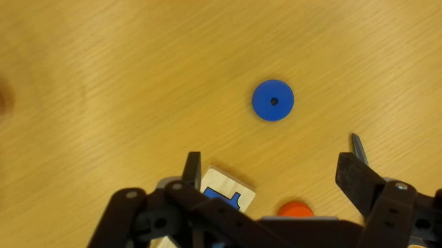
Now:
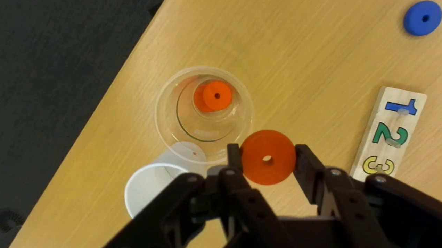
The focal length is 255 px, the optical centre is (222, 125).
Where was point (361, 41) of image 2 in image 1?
[199, 99]
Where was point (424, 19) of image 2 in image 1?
[273, 102]
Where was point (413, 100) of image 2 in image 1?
[238, 194]
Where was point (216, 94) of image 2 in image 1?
out of view
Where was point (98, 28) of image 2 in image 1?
out of view
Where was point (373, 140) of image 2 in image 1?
hidden
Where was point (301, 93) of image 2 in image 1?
[106, 137]
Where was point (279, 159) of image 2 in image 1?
moved
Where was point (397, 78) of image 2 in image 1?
[231, 160]
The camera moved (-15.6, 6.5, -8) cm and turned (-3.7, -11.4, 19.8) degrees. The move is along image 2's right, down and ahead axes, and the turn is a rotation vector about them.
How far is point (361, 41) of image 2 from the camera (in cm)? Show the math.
In image 1: (199, 99)
Lens distortion: small
With the camera's turn undone = (199, 99) rotated by (3.7, 11.4, -19.8) degrees = (239, 83)
Shift in x = 239 − 361 = -122 px
Pixels from centre = 239 − 222 = 17 px
Depth = (focal length × move right − pixels from centre × move ahead) ÷ shift = (255 × (-15.6) − 17 × (-8)) ÷ (-122) = (-3978 − (-136)) ÷ (-122) = -3842 ÷ (-122) = 31.5 cm
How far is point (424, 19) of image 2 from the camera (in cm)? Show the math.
In image 1: (273, 102)
Lens distortion: small
With the camera's turn undone = (273, 102) rotated by (3.7, 11.4, -19.8) degrees = (314, 58)
Shift in x = 314 − 424 = -110 px
Pixels from centre = 314 − 222 = 92 px
Depth = (focal length × move right − pixels from centre × move ahead) ÷ shift = (255 × (-15.6) − 92 × (-8)) ÷ (-110) = (-3978 − (-736)) ÷ (-110) = -3242 ÷ (-110) = 29.5 cm
